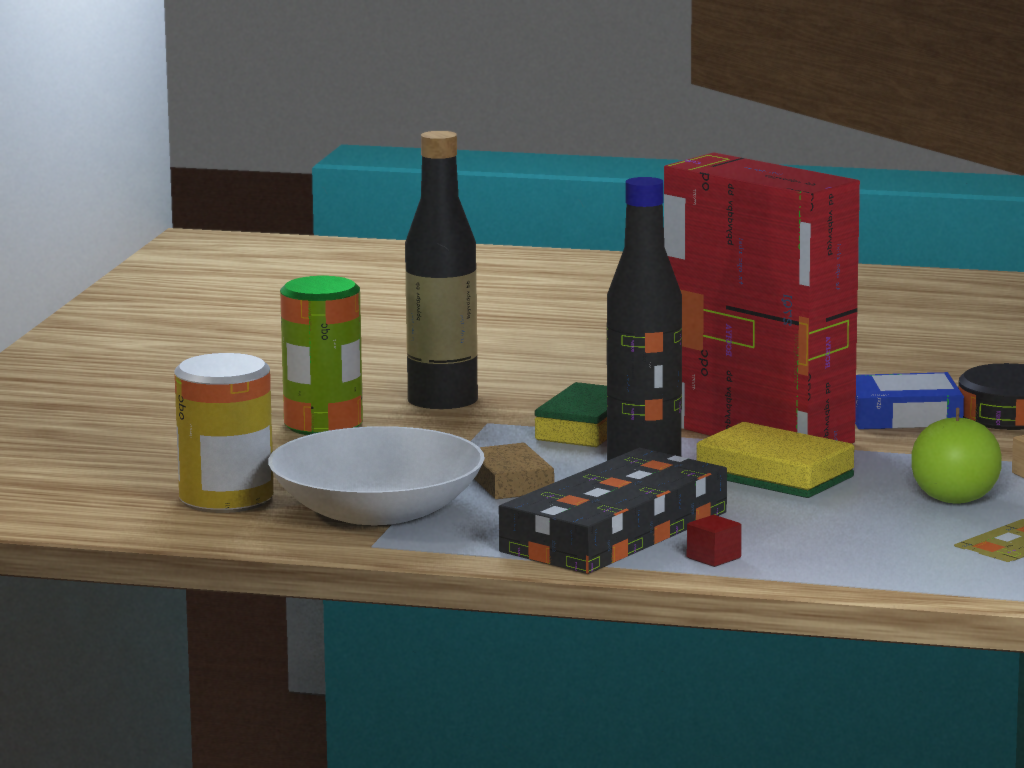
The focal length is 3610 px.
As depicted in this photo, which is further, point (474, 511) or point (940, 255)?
point (940, 255)

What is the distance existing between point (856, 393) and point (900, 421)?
4.3 cm

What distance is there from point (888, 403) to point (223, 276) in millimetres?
781

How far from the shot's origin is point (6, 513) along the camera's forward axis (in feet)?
9.195

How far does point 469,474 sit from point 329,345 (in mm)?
262

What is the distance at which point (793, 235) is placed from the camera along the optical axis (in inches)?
112.86

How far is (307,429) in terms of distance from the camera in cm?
298.3

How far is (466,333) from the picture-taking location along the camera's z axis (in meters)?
3.047

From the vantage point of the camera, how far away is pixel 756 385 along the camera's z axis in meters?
2.928

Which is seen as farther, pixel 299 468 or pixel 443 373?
pixel 443 373

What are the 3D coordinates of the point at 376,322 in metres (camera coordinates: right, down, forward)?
(-0.125, -0.057, 3.320)

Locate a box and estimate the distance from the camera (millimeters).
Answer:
[513, 471], 2821 millimeters

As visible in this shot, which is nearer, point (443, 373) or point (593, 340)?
point (443, 373)

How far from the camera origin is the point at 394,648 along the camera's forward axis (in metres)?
4.277

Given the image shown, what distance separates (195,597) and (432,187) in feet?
7.189

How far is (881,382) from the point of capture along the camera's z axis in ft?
9.927

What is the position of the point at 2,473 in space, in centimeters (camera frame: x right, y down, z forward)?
(-40.9, 7.2, 289.9)

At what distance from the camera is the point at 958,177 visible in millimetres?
4040
